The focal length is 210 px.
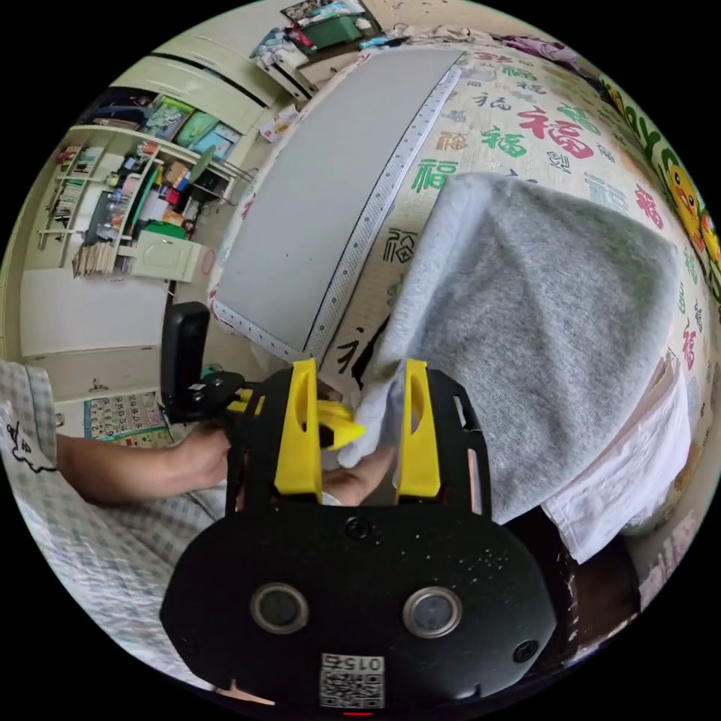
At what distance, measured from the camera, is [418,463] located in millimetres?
66

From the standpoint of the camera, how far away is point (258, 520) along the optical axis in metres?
0.04

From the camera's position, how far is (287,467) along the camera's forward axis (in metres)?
0.06

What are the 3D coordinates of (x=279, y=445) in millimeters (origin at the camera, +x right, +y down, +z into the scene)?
(-31, 29, 70)

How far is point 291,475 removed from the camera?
6.2 centimetres

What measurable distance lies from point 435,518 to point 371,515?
17 millimetres

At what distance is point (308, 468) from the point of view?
0.212 feet

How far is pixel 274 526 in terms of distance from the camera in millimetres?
43

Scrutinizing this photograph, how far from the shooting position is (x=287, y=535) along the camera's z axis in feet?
0.14

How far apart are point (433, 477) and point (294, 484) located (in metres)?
0.04

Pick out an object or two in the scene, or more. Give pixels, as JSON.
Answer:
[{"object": "white garment", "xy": [624, 481]}, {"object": "gray long sleeve", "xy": [541, 323]}]

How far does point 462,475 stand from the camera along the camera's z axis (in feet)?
0.20

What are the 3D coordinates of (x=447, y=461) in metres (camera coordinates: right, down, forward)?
(0.030, 0.033, 0.066)
